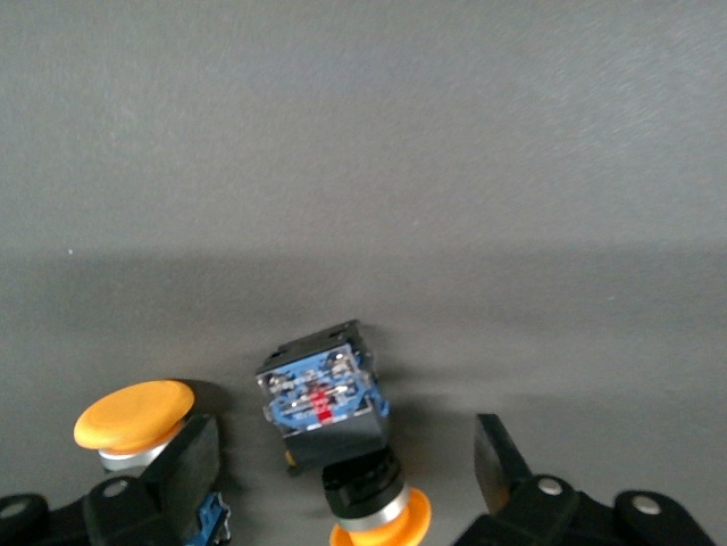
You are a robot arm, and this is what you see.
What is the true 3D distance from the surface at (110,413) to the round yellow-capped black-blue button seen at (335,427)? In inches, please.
Roughly 3.2 inches
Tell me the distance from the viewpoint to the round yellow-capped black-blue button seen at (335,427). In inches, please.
Roughly 5.8 inches
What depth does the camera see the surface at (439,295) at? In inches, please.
Roughly 6.4 inches
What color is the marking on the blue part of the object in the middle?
Red
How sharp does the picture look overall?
Slightly soft and grainy
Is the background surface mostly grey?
Yes, it's mostly grey
